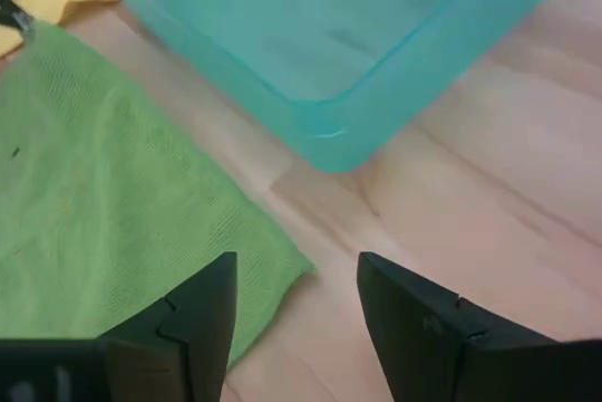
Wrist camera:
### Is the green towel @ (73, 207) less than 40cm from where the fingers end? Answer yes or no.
Yes

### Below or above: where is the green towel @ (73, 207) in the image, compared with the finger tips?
Above

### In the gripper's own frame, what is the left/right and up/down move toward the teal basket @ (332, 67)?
Right: 3.1cm / up: 5.6cm

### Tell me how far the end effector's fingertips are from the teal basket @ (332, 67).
15.0cm

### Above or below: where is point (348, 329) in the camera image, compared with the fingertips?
Below

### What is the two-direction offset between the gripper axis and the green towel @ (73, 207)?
Left: 13.0cm / down: 2.6cm

